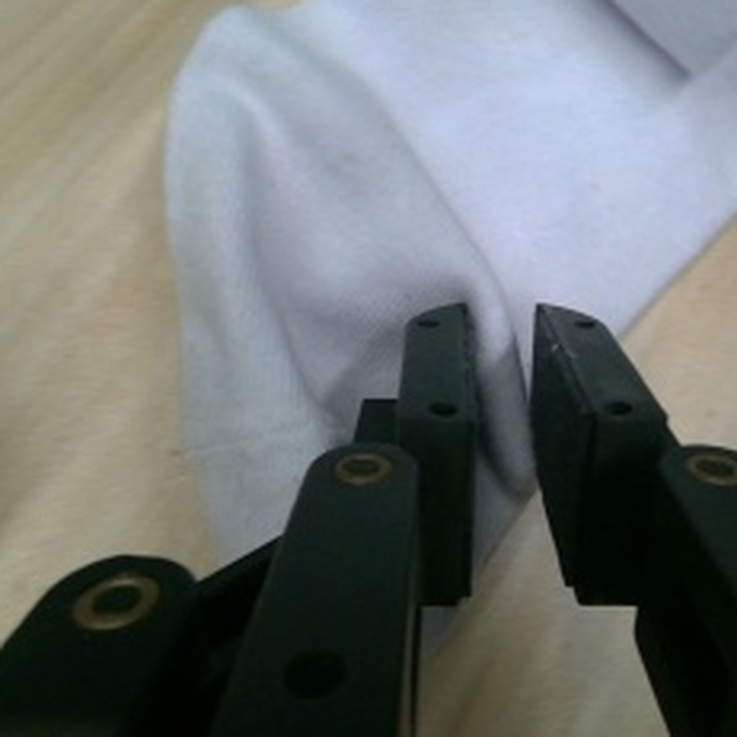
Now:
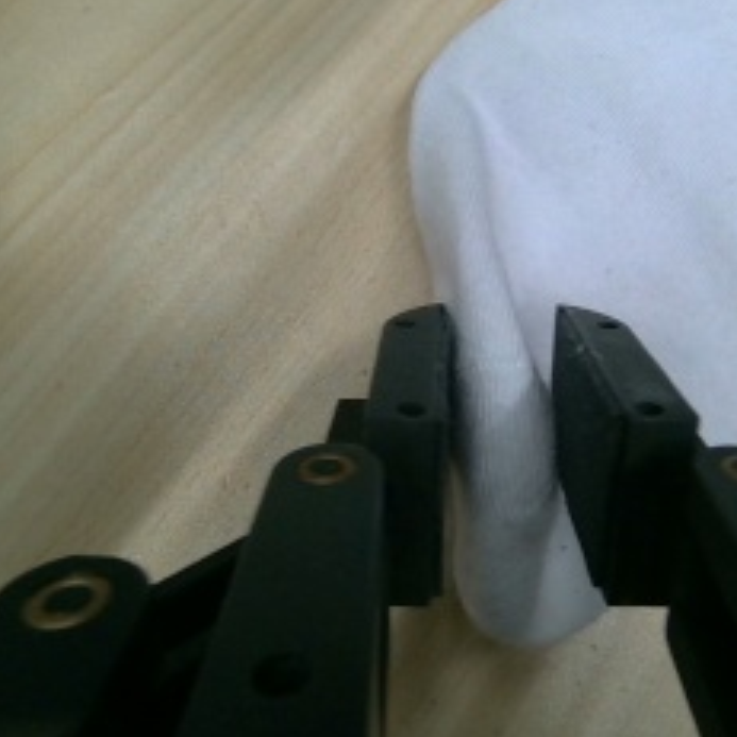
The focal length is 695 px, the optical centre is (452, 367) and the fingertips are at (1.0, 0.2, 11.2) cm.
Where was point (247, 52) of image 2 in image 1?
[44, 112]
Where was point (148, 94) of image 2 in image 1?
out of view
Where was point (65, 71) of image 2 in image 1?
out of view
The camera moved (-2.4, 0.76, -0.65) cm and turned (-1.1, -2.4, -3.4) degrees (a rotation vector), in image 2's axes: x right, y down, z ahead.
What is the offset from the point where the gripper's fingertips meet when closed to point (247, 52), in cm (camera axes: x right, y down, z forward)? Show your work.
Same point in image 1: (44, 112)
Lens distortion: small
With the camera's turn undone = (44, 112) rotated by (1.1, 2.4, 3.4) degrees = (95, 80)
Parallax in x = 95 − 247 = -152 px
Pixels from centre = 95 − 452 = -357 px
Depth = (focal length × move right − pixels from centre × move ahead) ÷ parallax = (695 × (-2.4) − (-357) × (-0.65)) ÷ (-152) = (-1668 − 232.05) ÷ (-152) = -1900.05 ÷ (-152) = 12.5 cm
Right of the camera = (x − centre x) × depth ÷ focal length = (247 − 452) × 12.5 ÷ 695 = -3.7 cm
Down from the camera = (y − centre y) × depth ÷ focal length = (52 − 367) × 12.5 ÷ 695 = -5.7 cm
Offset = (right, down, depth) − fingertips = (-3.7, -5.7, 12.5) − (1.0, 0.2, 11.2) = (-4.7, -5.9, 1.3) cm
Is that point where the fingertips would close? no
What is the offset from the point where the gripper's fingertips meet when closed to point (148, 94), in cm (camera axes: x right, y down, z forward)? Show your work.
Same point in image 1: out of view, so can't triangulate
Depth ≈ 12.0 cm
Right of the camera = (x − centre x) × depth ÷ focal length = (148 − 452) × 12.0 ÷ 695 = -5.2 cm
Down from the camera = (y − centre y) × depth ÷ focal length = (94 − 367) × 12.0 ÷ 695 = -4.7 cm
Offset = (right, down, depth) − fingertips = (-5.2, -4.7, 12.0) − (1.0, 0.2, 11.2) = (-6.2, -4.9, 0.8) cm
Is that point where the fingertips would close? no
